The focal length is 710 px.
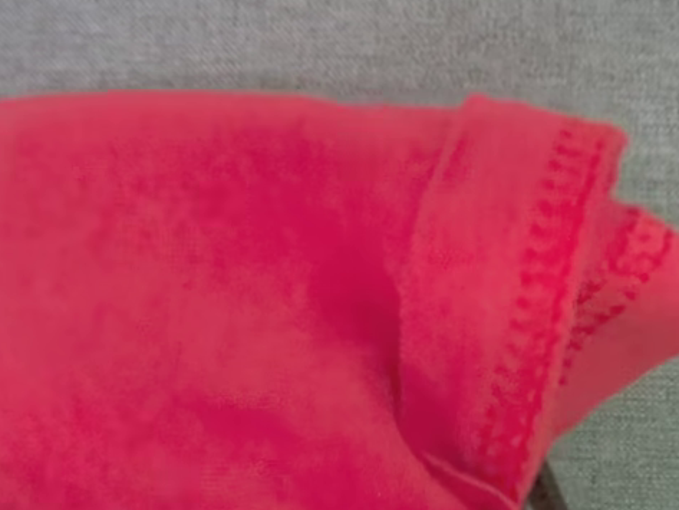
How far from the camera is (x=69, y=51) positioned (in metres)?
0.152

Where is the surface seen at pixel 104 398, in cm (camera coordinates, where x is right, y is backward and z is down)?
(-4.2, -13.5, 2.6)

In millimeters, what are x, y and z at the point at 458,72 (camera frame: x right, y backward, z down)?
(22, -135, -34)

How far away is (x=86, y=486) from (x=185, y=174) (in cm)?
5.9

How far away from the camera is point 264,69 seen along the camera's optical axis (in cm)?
14.3

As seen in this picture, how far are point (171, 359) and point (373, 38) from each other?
0.070m

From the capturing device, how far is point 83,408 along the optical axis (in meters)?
0.137

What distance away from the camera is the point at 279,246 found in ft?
0.394

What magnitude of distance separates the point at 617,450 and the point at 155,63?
4.47 inches

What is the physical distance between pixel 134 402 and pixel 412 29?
0.280 feet

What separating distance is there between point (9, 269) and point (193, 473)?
50mm

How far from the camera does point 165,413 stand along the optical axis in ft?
0.428

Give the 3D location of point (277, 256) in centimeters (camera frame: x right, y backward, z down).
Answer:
(-1.0, -12.0, 0.1)

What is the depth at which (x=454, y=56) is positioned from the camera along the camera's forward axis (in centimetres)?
13.6

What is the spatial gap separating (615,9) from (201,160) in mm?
80

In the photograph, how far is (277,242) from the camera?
120 millimetres

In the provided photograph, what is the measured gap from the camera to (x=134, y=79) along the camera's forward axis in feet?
0.487

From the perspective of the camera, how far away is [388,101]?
0.450 feet
